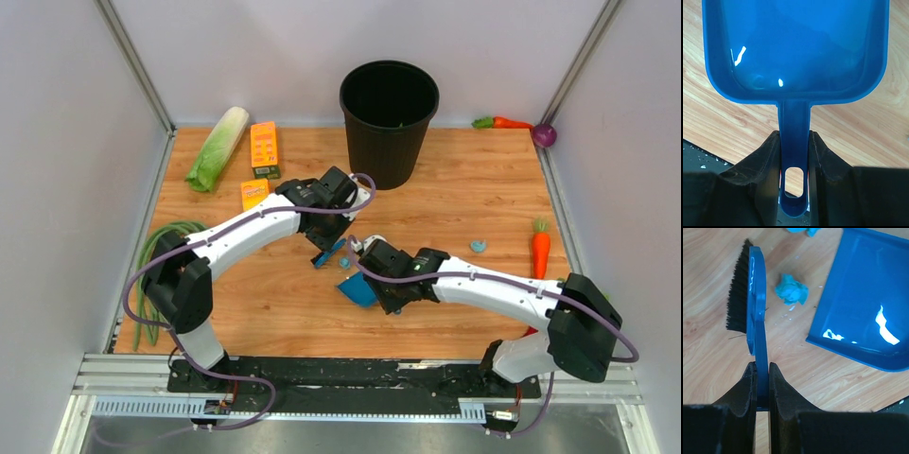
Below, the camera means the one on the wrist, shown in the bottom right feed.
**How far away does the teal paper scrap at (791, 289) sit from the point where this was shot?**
20.1 cm

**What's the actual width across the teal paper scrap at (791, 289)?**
3.3 cm

